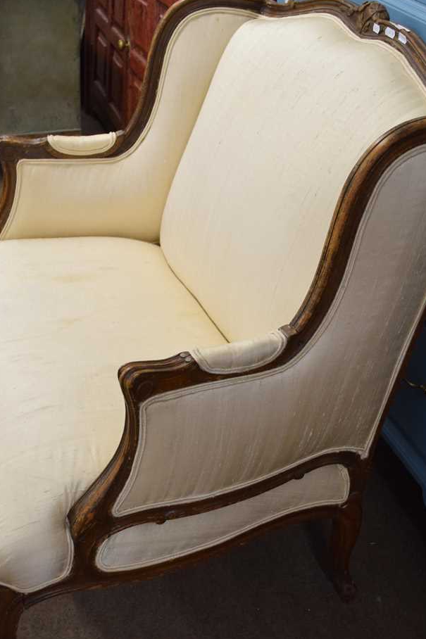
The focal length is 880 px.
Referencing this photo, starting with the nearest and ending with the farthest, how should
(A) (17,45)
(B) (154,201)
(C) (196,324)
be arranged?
(C) (196,324)
(B) (154,201)
(A) (17,45)

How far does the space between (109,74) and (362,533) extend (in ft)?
7.63

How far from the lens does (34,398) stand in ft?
4.34

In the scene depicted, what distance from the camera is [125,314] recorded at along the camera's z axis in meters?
1.56

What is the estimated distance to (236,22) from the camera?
1.75 meters

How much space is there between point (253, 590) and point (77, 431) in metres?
0.59

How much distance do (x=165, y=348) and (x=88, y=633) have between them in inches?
21.0

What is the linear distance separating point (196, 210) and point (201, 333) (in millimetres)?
257

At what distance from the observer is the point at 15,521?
1169 millimetres

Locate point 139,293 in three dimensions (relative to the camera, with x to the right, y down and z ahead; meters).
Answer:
(-0.14, -0.05, 1.63)

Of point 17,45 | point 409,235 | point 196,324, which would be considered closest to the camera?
point 409,235

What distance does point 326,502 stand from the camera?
1.49m

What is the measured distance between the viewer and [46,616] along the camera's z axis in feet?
5.09

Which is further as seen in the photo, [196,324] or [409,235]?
[196,324]

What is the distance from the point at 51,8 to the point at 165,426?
246cm

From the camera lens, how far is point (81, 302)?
62.1 inches

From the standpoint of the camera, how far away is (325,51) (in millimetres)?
1463

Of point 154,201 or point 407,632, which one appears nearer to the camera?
point 407,632

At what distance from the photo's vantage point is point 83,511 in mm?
1183

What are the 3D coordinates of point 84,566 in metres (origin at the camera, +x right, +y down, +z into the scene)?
(-0.19, 0.36, 1.23)

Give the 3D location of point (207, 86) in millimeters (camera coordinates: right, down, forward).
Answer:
(-12, -460, 1788)

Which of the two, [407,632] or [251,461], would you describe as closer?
[251,461]

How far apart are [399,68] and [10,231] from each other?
2.82ft
